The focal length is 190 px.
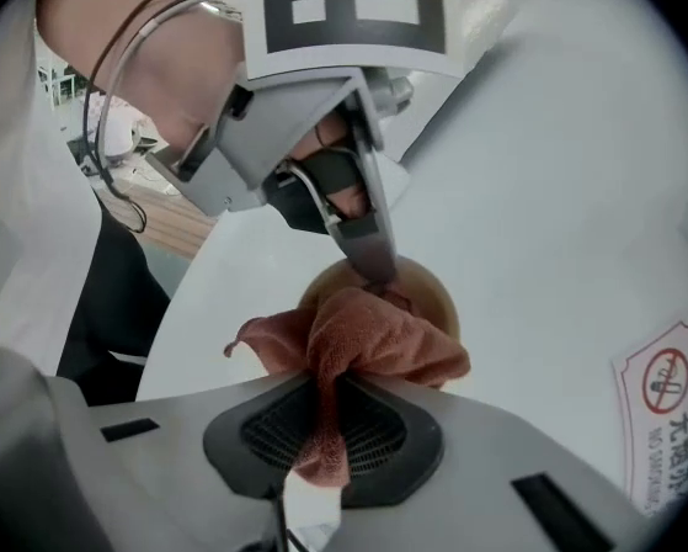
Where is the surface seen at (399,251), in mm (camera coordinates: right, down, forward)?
(148, -64, 486)

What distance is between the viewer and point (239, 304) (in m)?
0.303

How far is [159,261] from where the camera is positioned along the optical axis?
2.943 ft

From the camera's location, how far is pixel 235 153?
0.176 feet

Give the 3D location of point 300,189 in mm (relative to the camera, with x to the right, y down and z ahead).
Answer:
(-28, -58, 114)

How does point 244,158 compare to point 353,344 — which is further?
point 353,344

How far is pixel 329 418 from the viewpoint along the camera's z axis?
93 millimetres

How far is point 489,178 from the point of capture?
0.304 metres

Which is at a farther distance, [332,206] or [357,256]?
[357,256]

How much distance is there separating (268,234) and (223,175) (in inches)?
13.93

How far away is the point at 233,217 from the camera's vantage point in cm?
36.5

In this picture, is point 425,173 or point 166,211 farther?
point 166,211

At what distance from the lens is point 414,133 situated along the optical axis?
461 millimetres

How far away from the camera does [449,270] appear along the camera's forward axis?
337mm

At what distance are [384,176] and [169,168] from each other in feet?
1.832

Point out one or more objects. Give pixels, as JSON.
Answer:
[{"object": "bowl", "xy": [436, 302]}]

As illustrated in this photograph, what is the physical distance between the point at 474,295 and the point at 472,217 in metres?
0.157

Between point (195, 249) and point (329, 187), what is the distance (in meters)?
1.433
